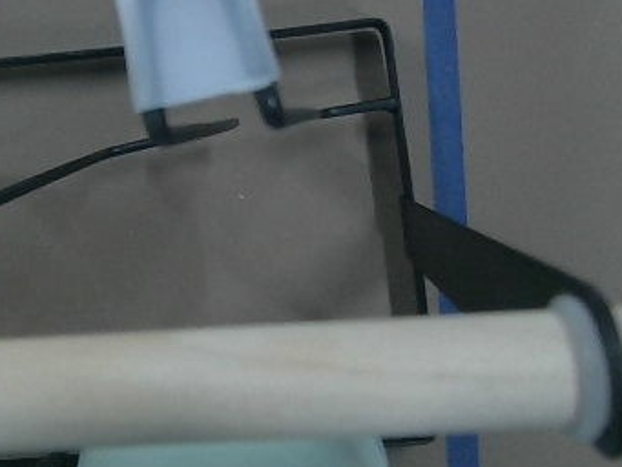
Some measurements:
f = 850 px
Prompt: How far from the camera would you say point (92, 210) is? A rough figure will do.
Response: ~274 mm

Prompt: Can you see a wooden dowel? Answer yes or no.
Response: yes

